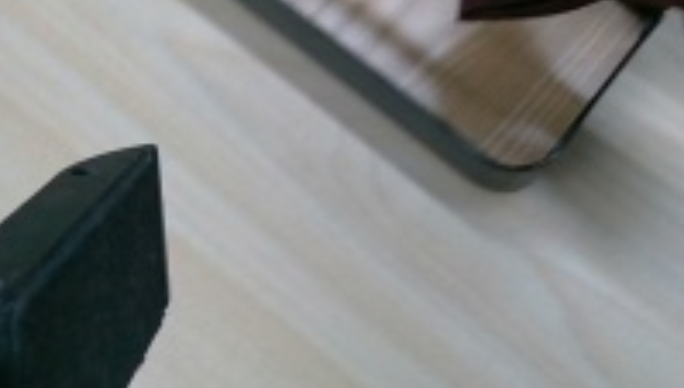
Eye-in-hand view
depth of the spot at pixel column 256, row 66: 281 mm.
range to the spot at pixel column 427, row 248: 260 mm.
the spot at pixel column 503, row 29 to the spot at pixel column 115, row 66 straight line: 146 mm.
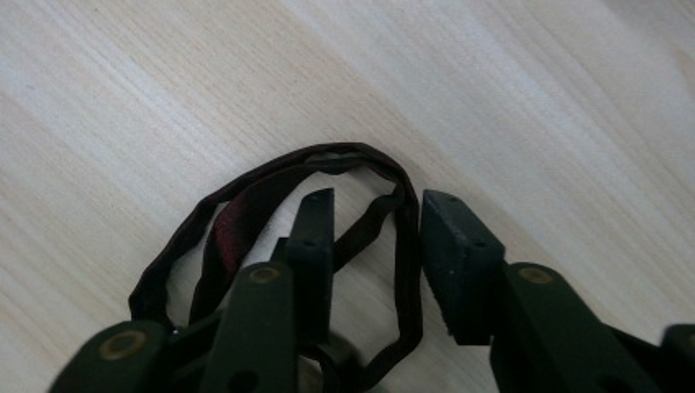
depth of the spot at pixel column 20, row 171: 119 mm.
range to the spot at pixel column 540, row 189: 114 mm.
the spot at pixel column 156, row 117 to the spot at pixel column 110, row 156 straight line: 21 mm.
